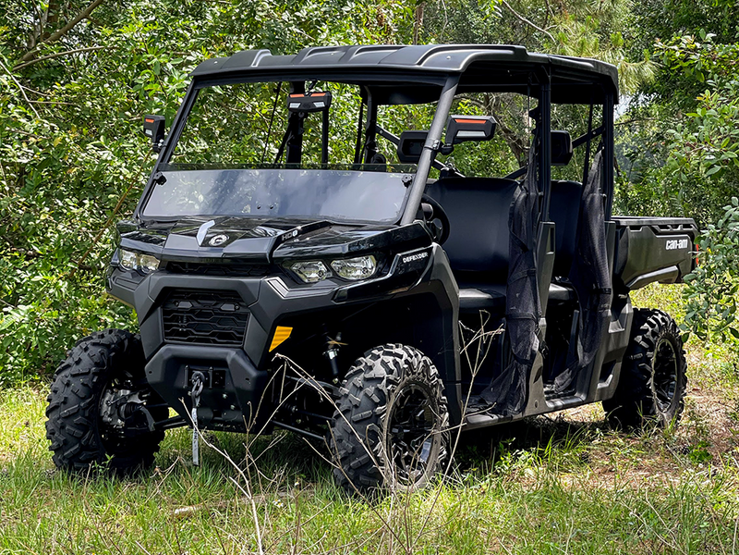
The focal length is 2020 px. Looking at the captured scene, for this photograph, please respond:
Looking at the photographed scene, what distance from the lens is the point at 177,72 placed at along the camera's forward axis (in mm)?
14562

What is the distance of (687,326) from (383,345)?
7.54 ft

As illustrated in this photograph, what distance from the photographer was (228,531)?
7809mm

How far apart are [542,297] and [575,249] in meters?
1.35

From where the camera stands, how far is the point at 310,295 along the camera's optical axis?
27.5ft

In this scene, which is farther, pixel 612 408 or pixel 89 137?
pixel 89 137

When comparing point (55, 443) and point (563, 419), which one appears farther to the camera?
point (563, 419)

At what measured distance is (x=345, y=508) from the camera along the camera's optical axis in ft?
28.1

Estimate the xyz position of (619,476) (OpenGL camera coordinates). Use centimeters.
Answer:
(122, -97, -988)

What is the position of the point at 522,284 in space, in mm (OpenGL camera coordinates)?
(774, -35, -10250)

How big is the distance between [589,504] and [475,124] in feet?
5.71

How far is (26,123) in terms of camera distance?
1520 cm

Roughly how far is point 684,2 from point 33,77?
56.1 ft

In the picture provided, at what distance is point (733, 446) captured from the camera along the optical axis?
11.6m

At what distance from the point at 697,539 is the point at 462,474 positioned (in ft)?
9.66

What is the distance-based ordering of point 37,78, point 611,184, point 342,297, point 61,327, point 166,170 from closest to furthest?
point 342,297 < point 166,170 < point 611,184 < point 61,327 < point 37,78

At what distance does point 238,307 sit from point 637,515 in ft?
6.33

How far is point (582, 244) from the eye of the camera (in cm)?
1171

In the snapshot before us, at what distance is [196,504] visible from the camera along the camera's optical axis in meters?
8.96

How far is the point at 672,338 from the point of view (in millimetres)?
13227

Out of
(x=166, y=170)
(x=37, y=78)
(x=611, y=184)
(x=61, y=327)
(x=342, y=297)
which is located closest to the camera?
(x=342, y=297)

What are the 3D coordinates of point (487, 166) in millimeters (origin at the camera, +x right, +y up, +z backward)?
(2271, 2146, -39031)

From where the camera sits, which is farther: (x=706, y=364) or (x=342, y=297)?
(x=706, y=364)
